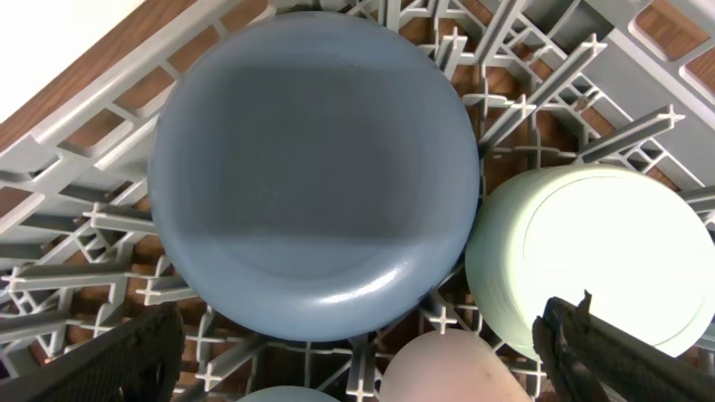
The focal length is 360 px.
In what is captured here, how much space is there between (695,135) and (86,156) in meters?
0.39

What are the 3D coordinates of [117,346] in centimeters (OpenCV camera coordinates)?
(-4.8, 3.0, 7.3)

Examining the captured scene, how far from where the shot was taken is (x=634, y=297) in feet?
0.55

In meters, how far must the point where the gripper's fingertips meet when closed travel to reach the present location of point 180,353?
0.05

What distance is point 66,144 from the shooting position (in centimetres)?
21.3

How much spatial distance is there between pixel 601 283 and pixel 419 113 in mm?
119

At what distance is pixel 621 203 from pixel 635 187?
1.1 cm

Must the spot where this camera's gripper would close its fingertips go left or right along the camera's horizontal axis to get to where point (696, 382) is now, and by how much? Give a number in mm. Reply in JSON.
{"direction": "right", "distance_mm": 52}

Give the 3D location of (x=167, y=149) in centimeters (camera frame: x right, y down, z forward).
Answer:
(-9.6, -2.6, 18.5)

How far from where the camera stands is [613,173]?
0.18 meters

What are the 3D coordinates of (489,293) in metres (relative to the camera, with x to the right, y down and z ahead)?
(0.074, 0.052, 0.198)

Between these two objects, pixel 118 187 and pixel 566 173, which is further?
pixel 118 187

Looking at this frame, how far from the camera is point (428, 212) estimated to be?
0.18m

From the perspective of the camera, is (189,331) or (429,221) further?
(189,331)

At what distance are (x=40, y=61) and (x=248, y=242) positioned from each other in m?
0.29

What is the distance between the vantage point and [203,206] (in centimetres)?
18.0

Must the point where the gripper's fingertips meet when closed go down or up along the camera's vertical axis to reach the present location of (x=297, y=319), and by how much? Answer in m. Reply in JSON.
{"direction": "down", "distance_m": 0.026}

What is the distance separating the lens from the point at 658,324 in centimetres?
16.6

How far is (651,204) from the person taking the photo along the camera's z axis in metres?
0.17

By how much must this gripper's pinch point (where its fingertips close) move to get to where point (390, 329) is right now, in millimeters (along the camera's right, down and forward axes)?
(25, 56, 158)

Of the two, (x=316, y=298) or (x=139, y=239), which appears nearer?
(x=316, y=298)

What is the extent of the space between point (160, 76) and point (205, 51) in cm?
3.2

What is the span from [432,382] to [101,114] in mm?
242

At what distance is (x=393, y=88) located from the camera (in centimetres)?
18.4

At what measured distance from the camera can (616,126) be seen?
272 millimetres
